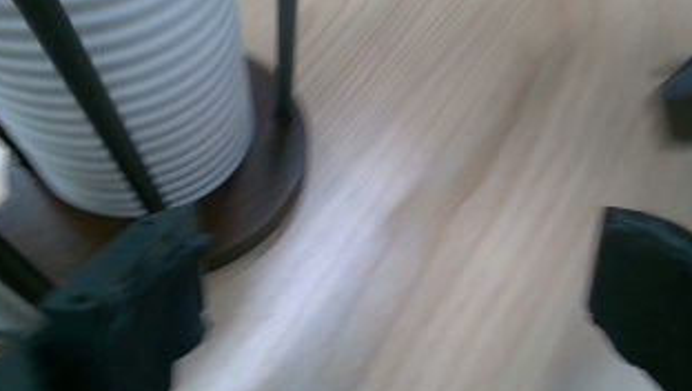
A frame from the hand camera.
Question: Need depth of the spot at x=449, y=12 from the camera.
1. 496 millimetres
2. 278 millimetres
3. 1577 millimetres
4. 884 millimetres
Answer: 2

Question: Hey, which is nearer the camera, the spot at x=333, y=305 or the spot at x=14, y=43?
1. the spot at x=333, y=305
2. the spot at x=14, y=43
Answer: 2

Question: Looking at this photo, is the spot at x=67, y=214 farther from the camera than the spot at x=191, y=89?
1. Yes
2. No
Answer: 1

